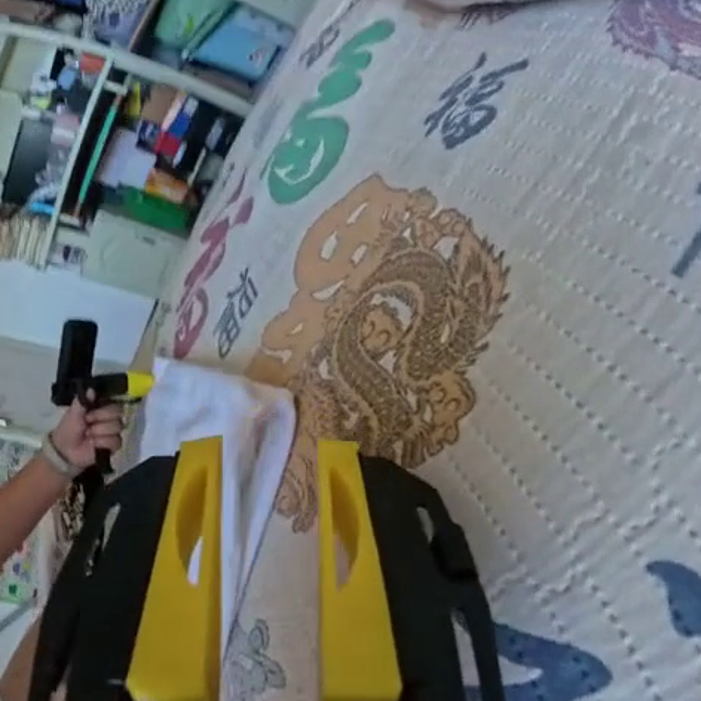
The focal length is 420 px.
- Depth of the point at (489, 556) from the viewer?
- 10.2 centimeters.
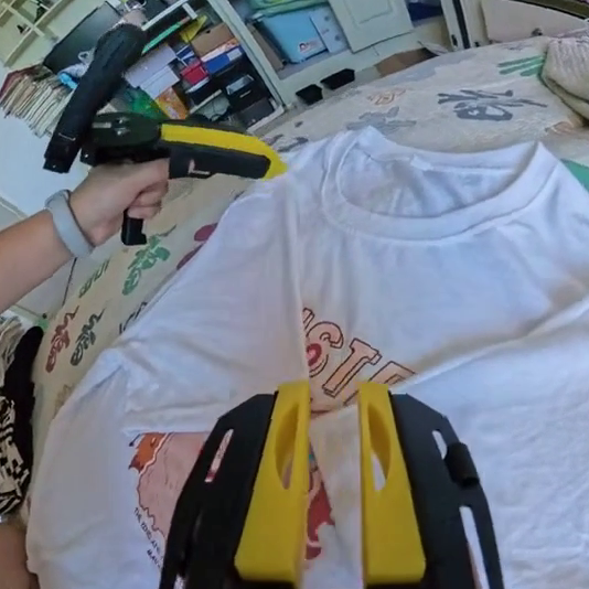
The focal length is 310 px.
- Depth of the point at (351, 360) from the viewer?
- 17.5 centimeters.
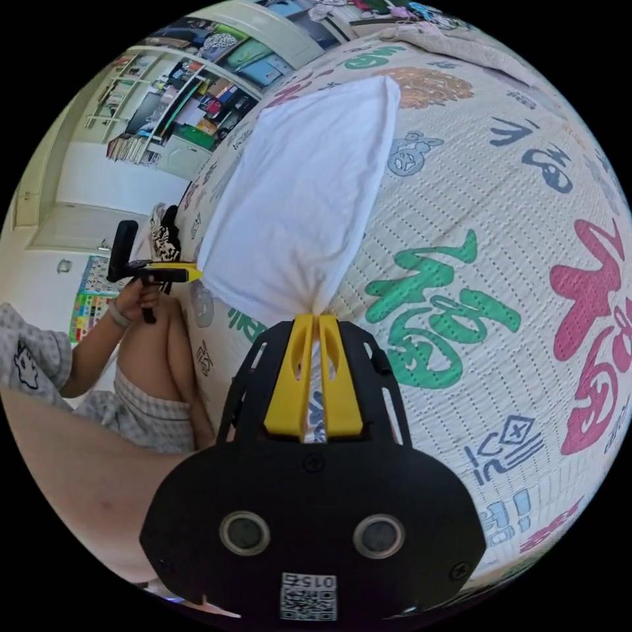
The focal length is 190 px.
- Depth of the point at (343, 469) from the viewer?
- 4.3 centimeters.
